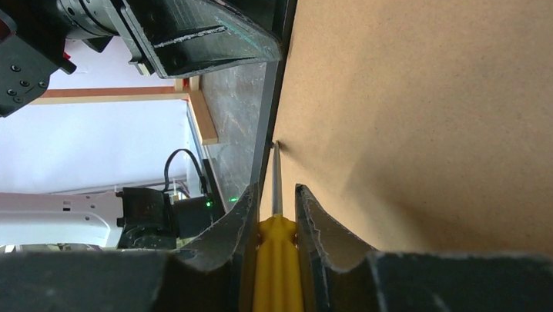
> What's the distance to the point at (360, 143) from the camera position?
About 0.141 metres from the camera.
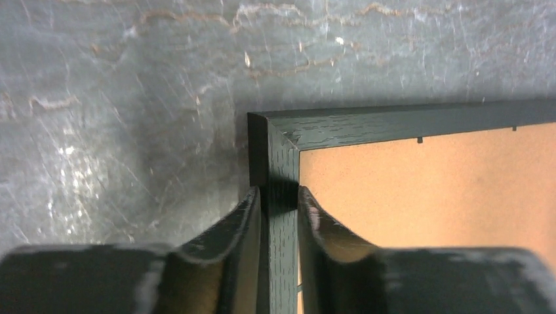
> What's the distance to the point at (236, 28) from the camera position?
About 0.139 metres from the camera.
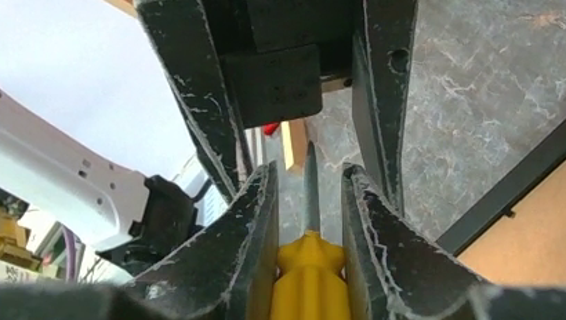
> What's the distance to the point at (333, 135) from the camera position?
About 0.600 metres from the camera.
